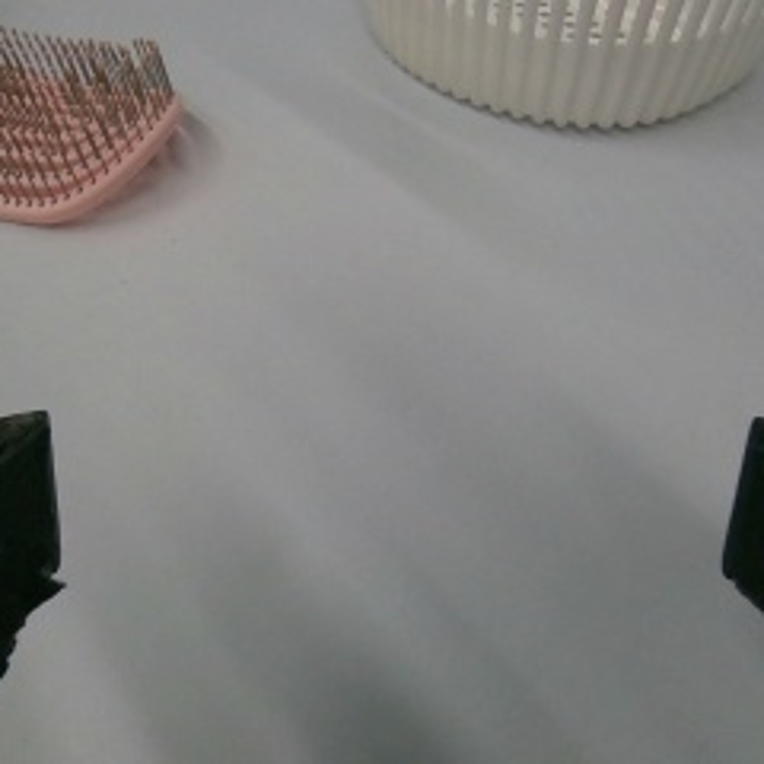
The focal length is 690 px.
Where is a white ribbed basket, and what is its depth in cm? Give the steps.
Position in the image: (577, 65)
Edge pixels: (399, 65), (756, 65)
Apparent span = 756 − 399 = 357 px
Real span ≈ 11.8 cm
Distance from the camera = focal length × real span ÷ apparent span = 690 × 11.8 ÷ 357 = 22.8 cm
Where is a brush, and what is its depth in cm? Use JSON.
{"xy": [14, 119], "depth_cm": 24.2}
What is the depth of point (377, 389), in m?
0.180
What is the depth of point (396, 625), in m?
0.146
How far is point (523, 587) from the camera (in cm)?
14.8
